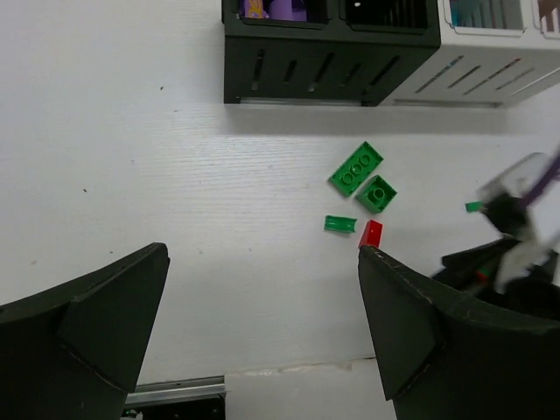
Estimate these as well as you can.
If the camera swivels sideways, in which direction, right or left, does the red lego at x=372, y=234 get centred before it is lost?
Right.
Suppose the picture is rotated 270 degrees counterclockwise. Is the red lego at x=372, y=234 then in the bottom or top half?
Bottom.
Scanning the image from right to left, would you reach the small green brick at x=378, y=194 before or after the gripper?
Before.
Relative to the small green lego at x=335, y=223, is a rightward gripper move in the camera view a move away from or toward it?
Toward.
